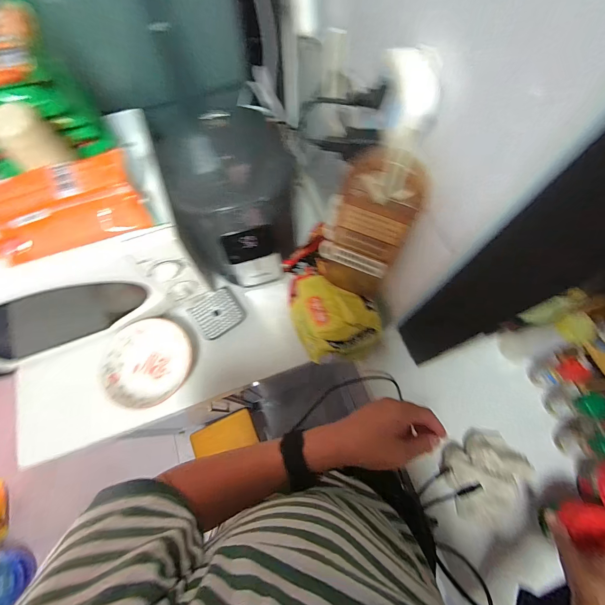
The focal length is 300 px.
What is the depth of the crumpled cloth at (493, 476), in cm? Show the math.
Edge pixels: (494, 431), (495, 535)
Actual size ~ 19.2 cm
Size in pixels = sqrt((495 - 494)**2 + (535 - 431)**2) = 104 px
Depth = focal length * actual size / size in pixels = 300 * 19.2 / 104 = 55.4 cm
